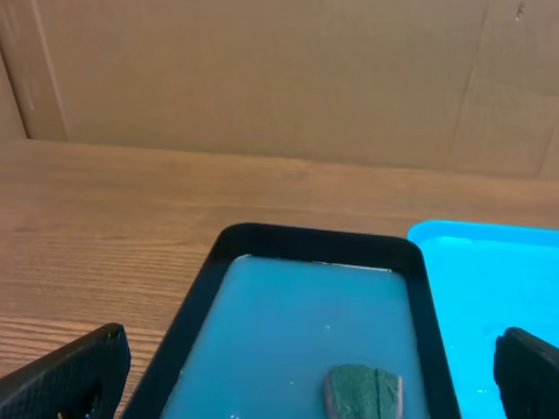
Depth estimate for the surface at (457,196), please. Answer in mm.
508 millimeters.
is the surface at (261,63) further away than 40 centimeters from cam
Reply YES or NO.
YES.
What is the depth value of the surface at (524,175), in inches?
22.3 inches.
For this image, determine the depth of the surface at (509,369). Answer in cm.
8.5 centimeters.
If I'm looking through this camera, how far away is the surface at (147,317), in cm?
32.4 centimeters.
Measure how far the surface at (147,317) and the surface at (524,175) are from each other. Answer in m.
0.573 meters.
